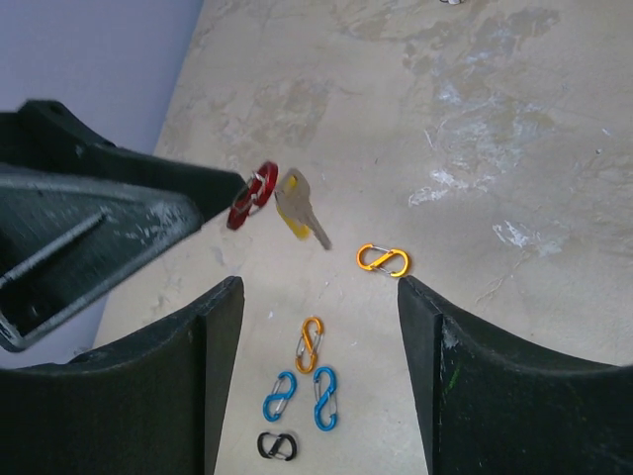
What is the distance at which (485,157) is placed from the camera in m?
0.29

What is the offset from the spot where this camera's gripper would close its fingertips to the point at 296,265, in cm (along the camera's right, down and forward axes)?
(-2.6, 0.7, 24.4)

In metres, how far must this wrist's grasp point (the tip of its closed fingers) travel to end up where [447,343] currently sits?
0.07

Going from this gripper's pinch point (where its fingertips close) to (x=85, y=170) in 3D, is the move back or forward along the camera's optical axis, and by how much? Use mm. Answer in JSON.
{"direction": "forward", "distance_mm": 48}

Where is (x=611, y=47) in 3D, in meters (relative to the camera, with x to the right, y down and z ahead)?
(0.188, -0.126, 0.249)

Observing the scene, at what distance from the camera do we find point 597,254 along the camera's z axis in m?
0.23

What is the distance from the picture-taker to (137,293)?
0.61 meters

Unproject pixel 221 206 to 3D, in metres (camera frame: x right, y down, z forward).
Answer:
(-0.052, -0.018, 0.197)

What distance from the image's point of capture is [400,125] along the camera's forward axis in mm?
347

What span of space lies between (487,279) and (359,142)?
0.584 feet

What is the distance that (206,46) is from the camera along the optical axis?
636mm

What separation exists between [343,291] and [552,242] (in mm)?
169

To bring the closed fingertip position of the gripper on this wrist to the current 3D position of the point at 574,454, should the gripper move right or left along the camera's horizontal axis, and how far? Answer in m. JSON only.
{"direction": "right", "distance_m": 0.035}

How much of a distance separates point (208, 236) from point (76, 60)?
0.38 meters

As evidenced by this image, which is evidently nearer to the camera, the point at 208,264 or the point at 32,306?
the point at 32,306

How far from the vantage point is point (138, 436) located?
0.07m

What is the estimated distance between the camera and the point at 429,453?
10.7cm

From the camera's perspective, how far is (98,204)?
136 millimetres

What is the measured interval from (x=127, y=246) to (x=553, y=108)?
27.8cm

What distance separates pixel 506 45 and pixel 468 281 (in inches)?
7.29

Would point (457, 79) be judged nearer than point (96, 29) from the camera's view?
Yes

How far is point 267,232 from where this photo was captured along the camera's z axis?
434 mm

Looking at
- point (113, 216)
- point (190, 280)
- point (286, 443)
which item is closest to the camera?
point (113, 216)

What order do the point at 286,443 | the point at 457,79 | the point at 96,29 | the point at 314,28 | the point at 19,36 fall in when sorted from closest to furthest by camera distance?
the point at 457,79 < the point at 286,443 < the point at 314,28 < the point at 19,36 < the point at 96,29

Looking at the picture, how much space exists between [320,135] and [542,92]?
21.0 centimetres

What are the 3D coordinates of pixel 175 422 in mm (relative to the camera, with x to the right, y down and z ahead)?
(-32, 38, 82)

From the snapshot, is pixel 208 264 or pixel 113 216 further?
pixel 208 264
